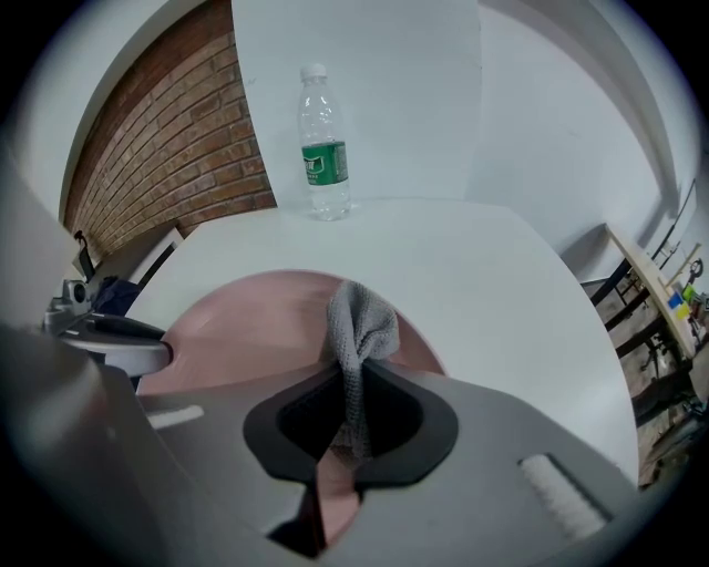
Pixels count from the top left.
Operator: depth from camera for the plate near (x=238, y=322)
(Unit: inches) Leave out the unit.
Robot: 5.6
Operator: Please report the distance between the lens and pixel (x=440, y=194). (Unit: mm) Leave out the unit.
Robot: 301
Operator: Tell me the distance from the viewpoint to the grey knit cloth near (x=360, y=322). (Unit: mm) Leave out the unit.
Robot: 103
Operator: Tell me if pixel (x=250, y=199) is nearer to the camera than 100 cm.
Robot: Yes
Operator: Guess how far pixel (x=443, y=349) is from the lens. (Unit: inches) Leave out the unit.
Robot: 5.0
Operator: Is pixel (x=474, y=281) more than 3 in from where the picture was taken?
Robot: Yes
